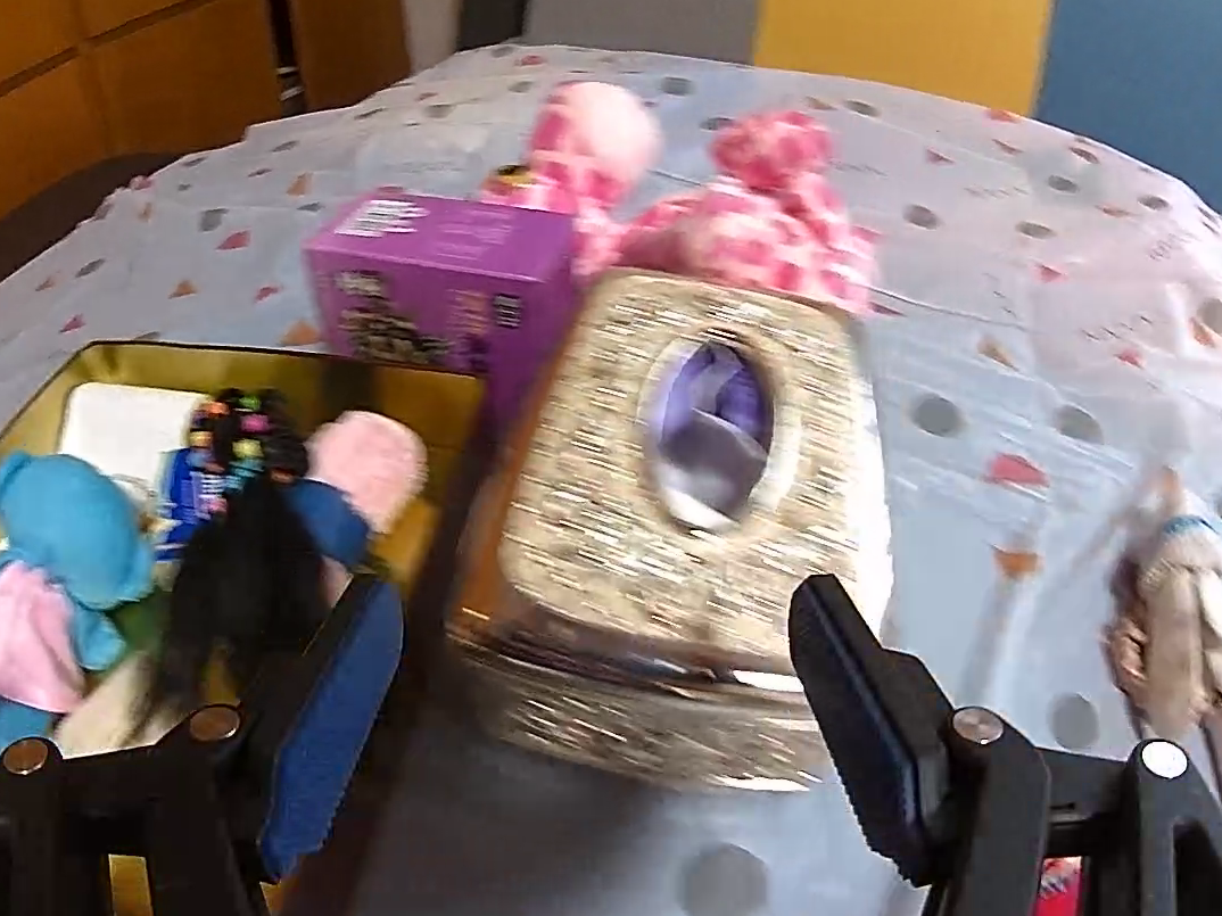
Suppose a half-photo thumbnail must exclude the part of the pale patterned plastic cloth at 1066,331. Which half, right or left, should it show? -> left
Suppose the image were accidentally flipped top-to-bottom. On which side of centre would the pale patterned plastic cloth at 1066,331 then be, right or left? -> right
A puck slides from the purple box at 422,280 horizontally toward the left border of the image. Will it go over the image's central vertical line? -> no
